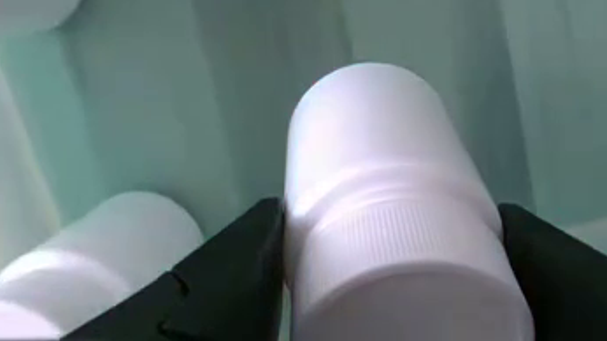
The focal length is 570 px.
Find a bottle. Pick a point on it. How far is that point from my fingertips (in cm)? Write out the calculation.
Where the fingertips would meet: at (397, 234), depth ≈ 11.0 cm
Bottle: at (413, 333), depth ≈ 7.7 cm
Forward = object depth - fingertip depth = 7.7 - 11.0 = -3.3 cm
Right of the fingertips ≈ -0.1 cm
Down from the fingertips ≈ 0.8 cm
Straight-line distance = √(forward² + right² + down²) = √((-3.3)² + (-0.1)² + 0.8²) = 3.4 cm
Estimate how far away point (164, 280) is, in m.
0.073
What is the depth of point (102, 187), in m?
0.181
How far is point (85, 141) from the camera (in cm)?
17.8
